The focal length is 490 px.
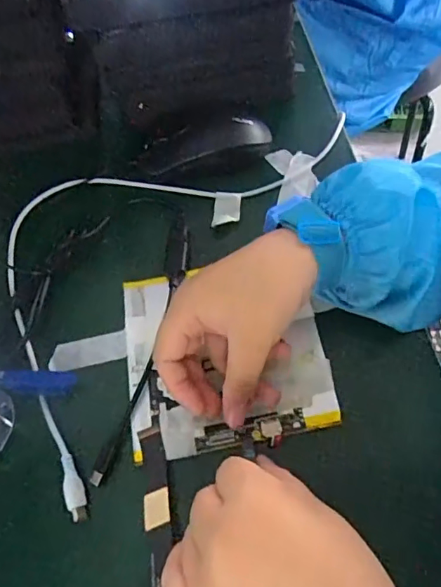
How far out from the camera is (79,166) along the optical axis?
1.460 ft

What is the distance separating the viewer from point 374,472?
31.7 cm

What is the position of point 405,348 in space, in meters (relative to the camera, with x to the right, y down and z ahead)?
(0.121, 0.035, 0.325)

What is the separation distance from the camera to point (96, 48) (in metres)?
0.359

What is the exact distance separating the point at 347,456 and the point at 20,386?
217 millimetres

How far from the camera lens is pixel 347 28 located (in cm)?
67.3

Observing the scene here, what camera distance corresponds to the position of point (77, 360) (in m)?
0.344

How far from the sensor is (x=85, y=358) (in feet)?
1.127

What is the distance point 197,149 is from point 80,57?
0.115 m

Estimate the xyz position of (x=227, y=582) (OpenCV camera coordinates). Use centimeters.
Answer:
(0.3, 11.4, 20.9)

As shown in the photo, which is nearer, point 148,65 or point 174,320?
point 174,320

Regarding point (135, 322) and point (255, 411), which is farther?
point (135, 322)

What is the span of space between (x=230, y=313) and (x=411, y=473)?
153mm

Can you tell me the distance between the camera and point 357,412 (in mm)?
328

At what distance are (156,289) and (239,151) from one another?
5.17 inches

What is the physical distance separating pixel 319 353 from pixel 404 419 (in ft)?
0.218

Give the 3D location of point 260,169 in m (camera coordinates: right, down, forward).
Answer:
(0.033, -0.102, 0.394)

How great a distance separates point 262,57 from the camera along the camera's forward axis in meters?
0.380

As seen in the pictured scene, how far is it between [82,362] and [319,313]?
0.165 metres

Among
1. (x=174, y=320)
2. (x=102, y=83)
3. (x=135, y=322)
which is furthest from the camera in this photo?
(x=102, y=83)

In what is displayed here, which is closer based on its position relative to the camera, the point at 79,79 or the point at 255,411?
the point at 255,411

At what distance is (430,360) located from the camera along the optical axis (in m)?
0.319

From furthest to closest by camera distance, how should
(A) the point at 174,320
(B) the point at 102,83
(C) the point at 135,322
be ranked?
(B) the point at 102,83 > (C) the point at 135,322 > (A) the point at 174,320
